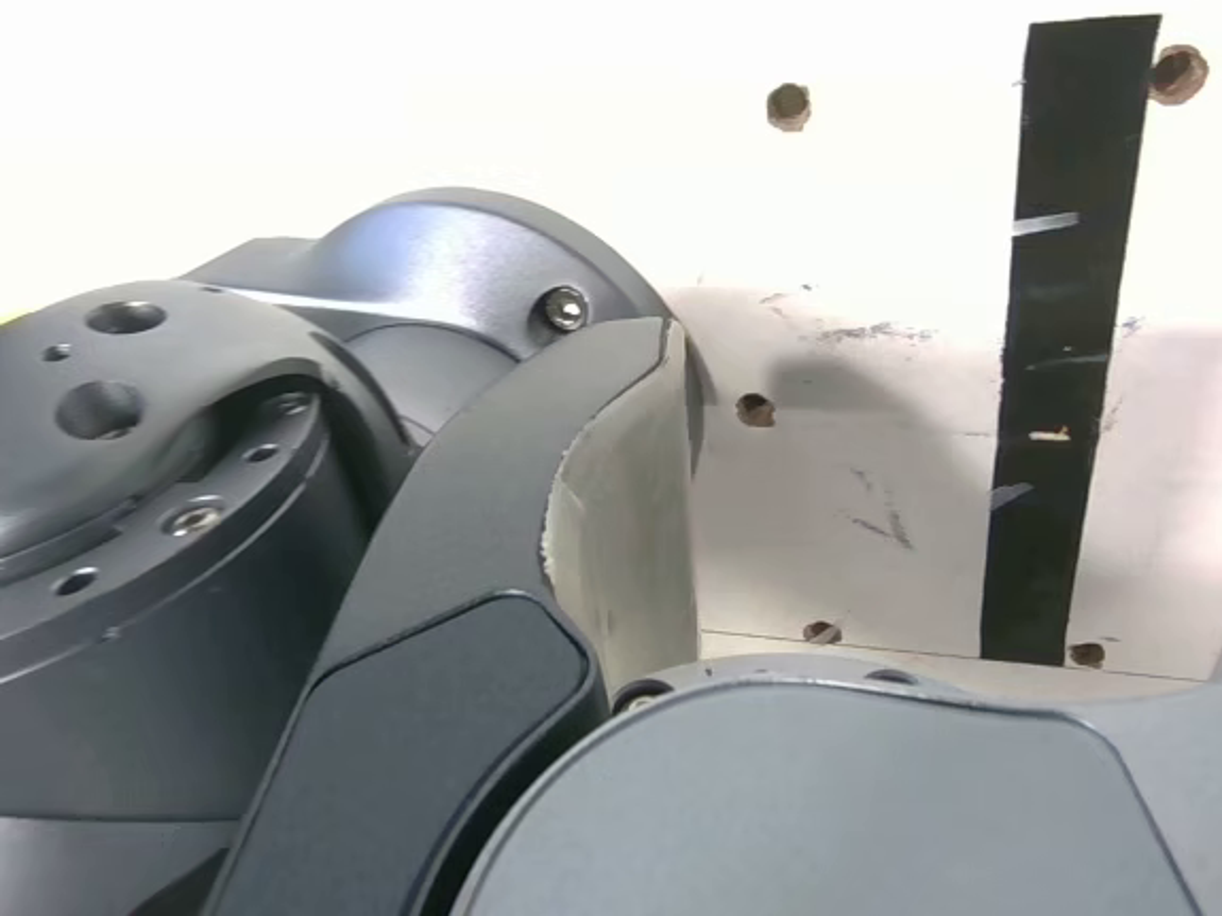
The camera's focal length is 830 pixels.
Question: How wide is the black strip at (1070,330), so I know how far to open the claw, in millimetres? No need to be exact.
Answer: ~20 mm

